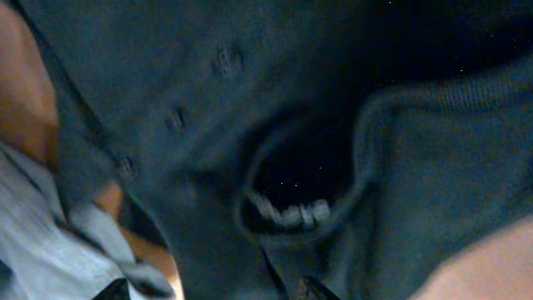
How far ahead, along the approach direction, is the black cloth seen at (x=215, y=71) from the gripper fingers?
The black cloth seen at (x=215, y=71): 7.8 cm.
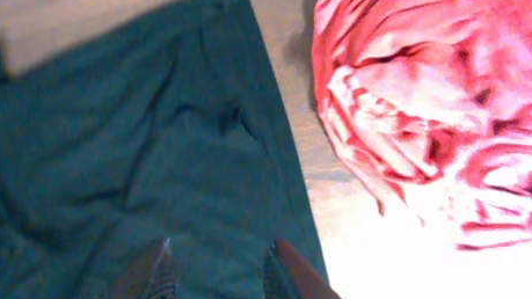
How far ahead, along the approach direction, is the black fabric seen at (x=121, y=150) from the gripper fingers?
The black fabric seen at (x=121, y=150): 33.6 cm.
